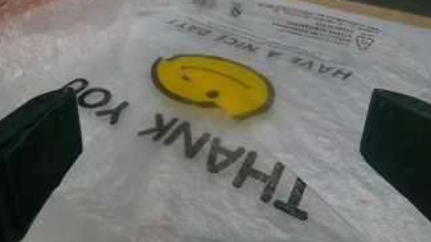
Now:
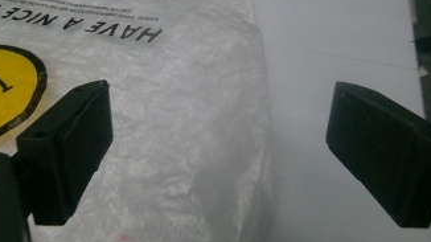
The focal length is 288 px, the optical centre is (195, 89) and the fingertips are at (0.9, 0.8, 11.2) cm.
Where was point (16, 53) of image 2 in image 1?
[239, 66]
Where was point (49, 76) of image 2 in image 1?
[274, 86]
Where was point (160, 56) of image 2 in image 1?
[357, 90]
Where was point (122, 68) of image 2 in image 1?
[327, 92]
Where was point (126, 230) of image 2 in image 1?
[363, 197]
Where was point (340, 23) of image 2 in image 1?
out of view
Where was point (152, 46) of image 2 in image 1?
[348, 83]
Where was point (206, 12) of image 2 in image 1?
[389, 67]
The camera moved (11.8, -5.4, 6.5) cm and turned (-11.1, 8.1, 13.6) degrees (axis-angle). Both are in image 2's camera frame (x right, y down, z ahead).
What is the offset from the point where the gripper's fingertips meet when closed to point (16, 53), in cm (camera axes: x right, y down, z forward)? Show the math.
In image 1: (239, 66)
Lens distortion: small
Corrected for the turn = (239, 66) rotated by (11.1, -8.1, -13.6) degrees = (186, 4)
Shift in x = 186 - 16 = 170 px
Pixels from centre = 186 - 195 = -9 px
Depth = (focal length · move right - pixels from centre · move ahead) / shift = (288 · 11.8 - (-9) · 6.5) / 170 = (3398.4 - (-58.5)) / 170 = 3456.9 / 170 = 20.3 cm
Right of the camera = (x - centre x) · depth / focal length = (16 - 195) · 20.3 / 288 = -12.6 cm
Down from the camera = (y - centre y) · depth / focal length = (53 - 89) · 20.3 / 288 = -2.5 cm
From the fingertips = (right, down, depth) - fingertips = (-12.6, -2.5, 20.3) - (0.9, 0.8, 11.2) = (-13.5, -3.3, 9.1) cm
Is that point where the fingertips would close? no
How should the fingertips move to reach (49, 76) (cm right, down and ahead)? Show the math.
In image 1: (274, 86)
Lens distortion: small
Corrected for the turn = (274, 86) rotated by (11.1, -8.1, -13.6) degrees = (224, 17)
Shift in x = 224 - 49 = 175 px
Pixels from centre = 224 - 195 = 29 px
Depth = (focal length · move right - pixels from centre · move ahead) / shift = (288 · 11.8 - 29 · 6.5) / 175 = (3398.4 - 188.5) / 175 = 3209.9 / 175 = 18.3 cm
Right of the camera = (x - centre x) · depth / focal length = (49 - 195) · 18.3 / 288 = -9.3 cm
Down from the camera = (y - centre y) · depth / focal length = (76 - 89) · 18.3 / 288 = -0.8 cm
From the fingertips = (right, down, depth) - fingertips = (-9.3, -0.8, 18.3) - (0.9, 0.8, 11.2) = (-10.2, -1.6, 7.1) cm
Is that point where the fingertips would close? no
